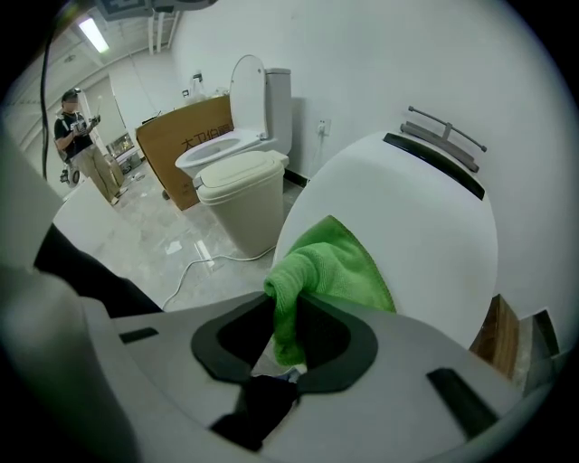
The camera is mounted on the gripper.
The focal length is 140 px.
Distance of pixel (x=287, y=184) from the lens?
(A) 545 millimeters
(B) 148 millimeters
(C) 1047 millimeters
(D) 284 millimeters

(C)

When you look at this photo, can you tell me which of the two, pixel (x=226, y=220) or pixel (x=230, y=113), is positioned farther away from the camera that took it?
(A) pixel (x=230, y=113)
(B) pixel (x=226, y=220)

(A)

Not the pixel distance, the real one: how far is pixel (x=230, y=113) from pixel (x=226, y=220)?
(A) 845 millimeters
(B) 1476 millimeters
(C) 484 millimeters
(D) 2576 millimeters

(A)

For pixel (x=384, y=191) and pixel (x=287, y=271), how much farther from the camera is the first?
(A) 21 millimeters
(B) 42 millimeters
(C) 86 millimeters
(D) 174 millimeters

(C)

